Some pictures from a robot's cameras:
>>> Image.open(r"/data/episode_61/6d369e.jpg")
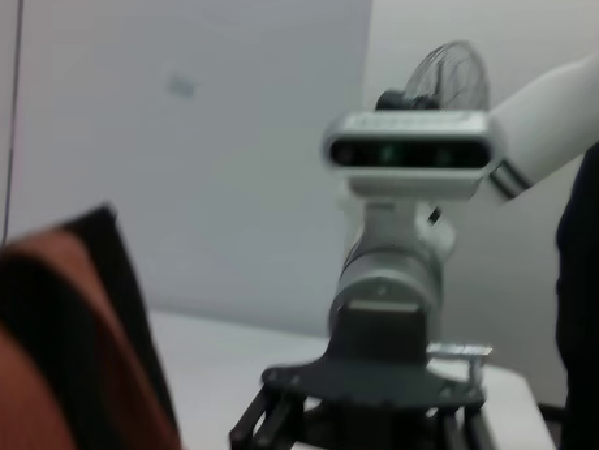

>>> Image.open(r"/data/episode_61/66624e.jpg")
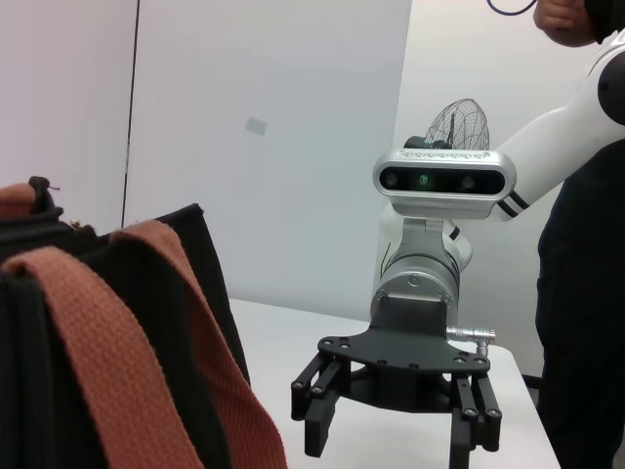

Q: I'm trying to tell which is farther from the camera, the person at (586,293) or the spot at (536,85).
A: The spot at (536,85)
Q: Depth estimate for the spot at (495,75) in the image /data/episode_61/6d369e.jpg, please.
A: Approximately 2.42 m
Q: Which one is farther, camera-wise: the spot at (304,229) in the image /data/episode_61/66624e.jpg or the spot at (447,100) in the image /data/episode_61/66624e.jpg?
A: The spot at (447,100) in the image /data/episode_61/66624e.jpg
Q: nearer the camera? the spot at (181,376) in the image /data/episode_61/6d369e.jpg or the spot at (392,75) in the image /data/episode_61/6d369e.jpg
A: The spot at (181,376) in the image /data/episode_61/6d369e.jpg
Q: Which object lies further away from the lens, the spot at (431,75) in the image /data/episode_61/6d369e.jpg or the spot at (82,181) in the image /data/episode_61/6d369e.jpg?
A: The spot at (431,75) in the image /data/episode_61/6d369e.jpg
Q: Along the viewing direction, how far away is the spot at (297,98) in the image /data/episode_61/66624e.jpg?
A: Approximately 0.87 m
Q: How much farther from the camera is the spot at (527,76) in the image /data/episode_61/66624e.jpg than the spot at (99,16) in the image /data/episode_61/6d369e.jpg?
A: 1.43 m
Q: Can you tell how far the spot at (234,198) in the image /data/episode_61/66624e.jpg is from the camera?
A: Approximately 0.91 m
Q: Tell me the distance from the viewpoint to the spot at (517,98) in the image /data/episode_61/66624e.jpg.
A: Approximately 2.34 m
